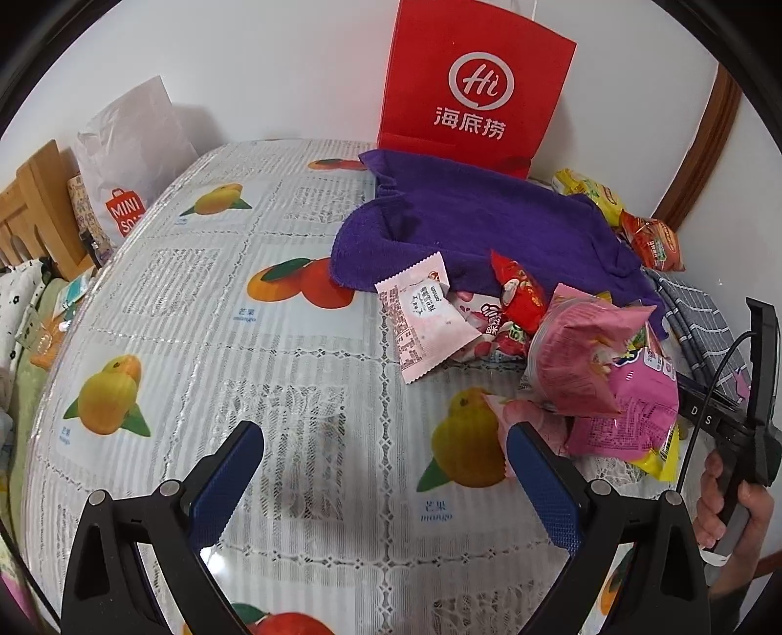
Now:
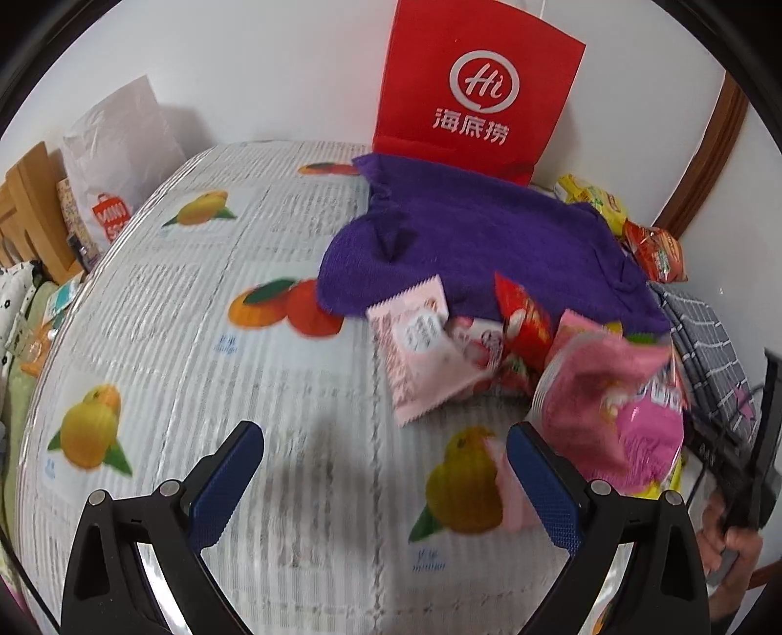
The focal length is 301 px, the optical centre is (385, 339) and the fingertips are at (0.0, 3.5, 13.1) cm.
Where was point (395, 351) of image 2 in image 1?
[402, 317]
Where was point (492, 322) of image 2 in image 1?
[491, 297]
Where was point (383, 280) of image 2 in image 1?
[391, 256]
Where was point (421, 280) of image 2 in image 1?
[424, 257]
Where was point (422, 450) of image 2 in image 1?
[427, 405]
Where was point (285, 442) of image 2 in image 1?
[300, 399]
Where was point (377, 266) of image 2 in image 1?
[385, 244]
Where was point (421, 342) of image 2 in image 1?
[425, 308]
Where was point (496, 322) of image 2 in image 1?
[494, 296]
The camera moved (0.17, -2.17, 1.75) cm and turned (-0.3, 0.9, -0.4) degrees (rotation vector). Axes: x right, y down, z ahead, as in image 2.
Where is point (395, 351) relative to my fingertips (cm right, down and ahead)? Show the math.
Match in image 1: (402, 317)
Lens distortion: small
With the camera's turn undone = (402, 317) rotated by (0.3, -0.9, 0.4) degrees = (397, 316)
Parallax in y = 316 - 351 = -35 px
Pixels from centre = 316 - 339 = -23 px
Depth = (focal length * move down - pixels from centre * move ahead) / parallax = (301 * (-2.17) - (-23) * 1.75) / (-35) = (-653.17 - (-40.25)) / (-35) = -612.92 / (-35) = 17.5 cm
Right of the camera = (x - centre x) * depth / focal length = (395 - 385) * 17.5 / 301 = 0.6 cm
Down from the camera = (y - centre y) * depth / focal length = (351 - 339) * 17.5 / 301 = 0.7 cm
Offset = (right, down, depth) - fingertips = (0.6, 0.7, 17.5) - (0.0, 3.5, 13.1) = (0.6, -2.8, 4.4) cm
Between the fingers? no
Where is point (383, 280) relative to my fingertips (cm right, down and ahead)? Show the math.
Match in image 1: (391, 256)
Lens distortion: small
With the camera's turn undone = (391, 256) rotated by (0.3, -0.9, 0.4) degrees = (387, 254)
Parallax in y = 254 - 280 = -26 px
Pixels from centre = 254 - 339 = -85 px
Depth = (focal length * move down - pixels from centre * move ahead) / parallax = (301 * (-2.17) - (-85) * 1.75) / (-26) = (-653.17 - (-148.75)) / (-26) = -504.42 / (-26) = 19.4 cm
Right of the camera = (x - centre x) * depth / focal length = (383 - 385) * 19.4 / 301 = -0.1 cm
Down from the camera = (y - centre y) * depth / focal length = (280 - 339) * 19.4 / 301 = -3.8 cm
Offset = (right, down, depth) - fingertips = (-0.1, -3.8, 19.4) - (0.0, 3.5, 13.1) = (-0.1, -7.3, 6.3) cm
Between the fingers? no
